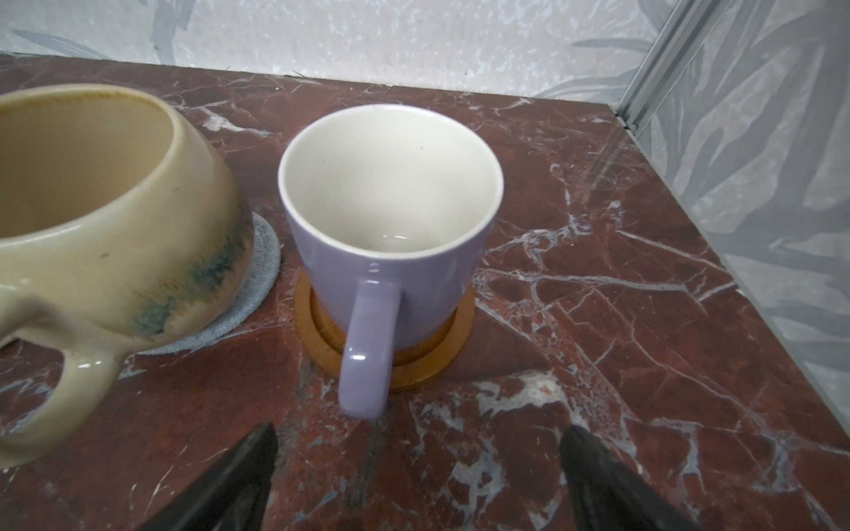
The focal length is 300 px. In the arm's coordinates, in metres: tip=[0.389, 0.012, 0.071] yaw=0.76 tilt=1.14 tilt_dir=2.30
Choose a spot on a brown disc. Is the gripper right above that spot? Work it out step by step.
Brown disc: at (432, 363)
Spot straight below the gripper: (400, 467)
Error right in the picture ≈ 0.015 m
Error up in the picture ≈ 0.044 m
Picture right, in the arm's axes = (cos(yaw), sin(yaw)) = (cos(0.76), sin(0.76)) = (0.725, 0.689)
Picture up, in the arm's axes = (-sin(yaw), cos(yaw)) = (-0.689, 0.725)
Move = error right × picture right + error up × picture up = 0.015 × (0.725, 0.689) + 0.044 × (-0.689, 0.725) = (-0.019, 0.042) m
Goal = tip + move = (0.389, 0.012) + (-0.019, 0.042) = (0.370, 0.054) m
Distance to move = √((-0.019)² + 0.042²) = 0.046 m
Lined up (within 0.02 m)? 0.046 ≥ 0.02, so no
